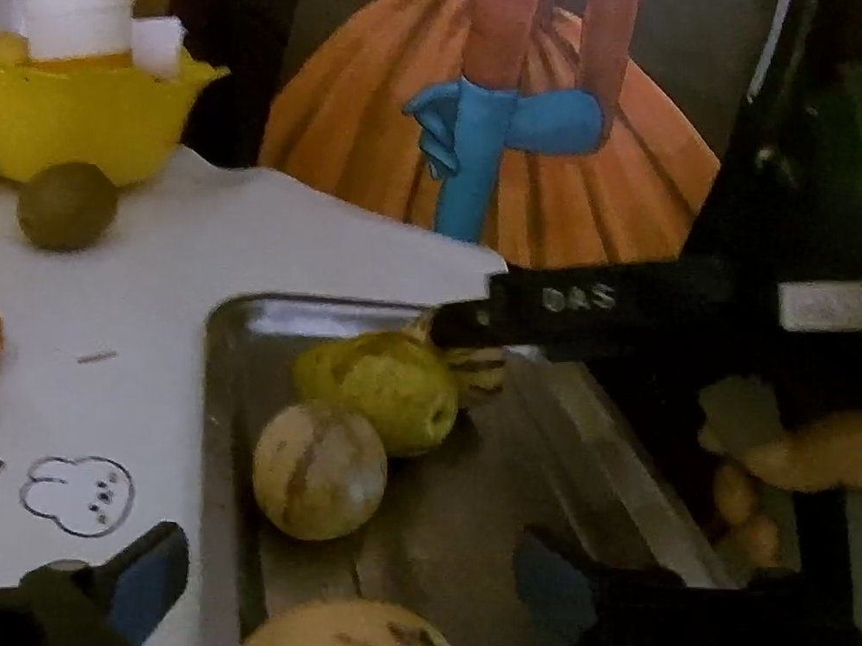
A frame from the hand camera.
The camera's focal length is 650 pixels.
Q1. To decrease the gap between the tan melon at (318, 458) and the brown round fruit at (67, 204) by moving only the tan melon, do I sweep it left or right in the image?
A1. Left.

Q2. If you tore the picture into two strips with a vertical tear separating the tan melon from the brown round fruit at (67, 204), which strip would the brown round fruit at (67, 204) be on, the right or left strip?
A2. Left.

Q3. In the OpenGL convention, where the camera looks down the negative z axis, which object has a z value nearer to zero, the brown round fruit at (67, 204) or the tan melon?
A3. The tan melon.

